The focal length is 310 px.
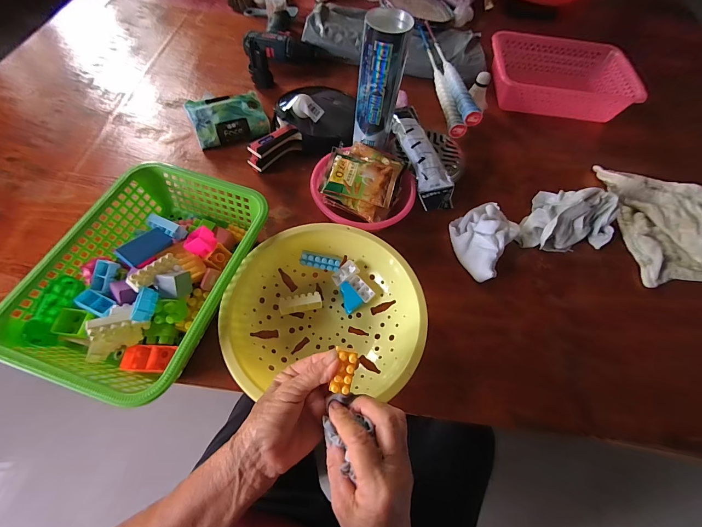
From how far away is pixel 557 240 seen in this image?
19.94 inches

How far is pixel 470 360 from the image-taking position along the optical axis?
43.6 centimetres

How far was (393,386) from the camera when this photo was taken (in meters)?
0.351

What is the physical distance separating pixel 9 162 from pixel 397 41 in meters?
0.687

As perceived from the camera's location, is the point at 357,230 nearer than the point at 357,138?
Yes

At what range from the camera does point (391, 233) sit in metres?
0.531

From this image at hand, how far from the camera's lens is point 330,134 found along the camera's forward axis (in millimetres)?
575

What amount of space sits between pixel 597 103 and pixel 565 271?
0.442 meters

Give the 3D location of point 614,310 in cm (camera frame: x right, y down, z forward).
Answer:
(39.8, 7.1, 46.7)

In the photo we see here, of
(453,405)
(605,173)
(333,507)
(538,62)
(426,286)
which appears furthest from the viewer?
(538,62)

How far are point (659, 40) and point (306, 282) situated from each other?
1.426 metres

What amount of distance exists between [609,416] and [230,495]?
45.6cm

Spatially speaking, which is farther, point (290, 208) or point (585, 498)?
point (585, 498)

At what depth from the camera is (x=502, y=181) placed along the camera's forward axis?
0.595 metres

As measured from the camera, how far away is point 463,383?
0.422 m

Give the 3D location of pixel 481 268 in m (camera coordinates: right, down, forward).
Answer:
(0.201, 0.007, 0.476)

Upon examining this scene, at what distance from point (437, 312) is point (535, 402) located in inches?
6.60

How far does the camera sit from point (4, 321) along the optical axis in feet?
1.127

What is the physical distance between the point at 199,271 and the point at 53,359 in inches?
6.92

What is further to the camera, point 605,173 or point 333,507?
point 605,173

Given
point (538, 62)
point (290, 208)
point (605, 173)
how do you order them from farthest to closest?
point (538, 62), point (605, 173), point (290, 208)

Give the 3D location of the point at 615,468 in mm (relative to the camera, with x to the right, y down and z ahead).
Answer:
(871, 675, 1015)

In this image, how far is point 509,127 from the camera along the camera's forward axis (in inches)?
26.58
